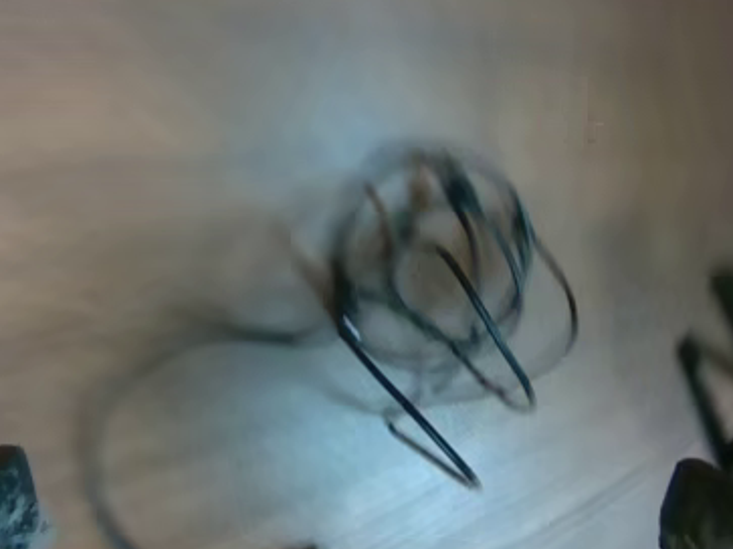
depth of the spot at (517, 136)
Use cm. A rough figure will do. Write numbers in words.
Thirty-nine centimetres
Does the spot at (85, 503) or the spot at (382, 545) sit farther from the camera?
The spot at (382, 545)
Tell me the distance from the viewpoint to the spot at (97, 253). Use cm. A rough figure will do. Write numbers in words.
Twenty-five centimetres
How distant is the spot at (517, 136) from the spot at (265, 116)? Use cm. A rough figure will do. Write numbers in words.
Seventeen centimetres
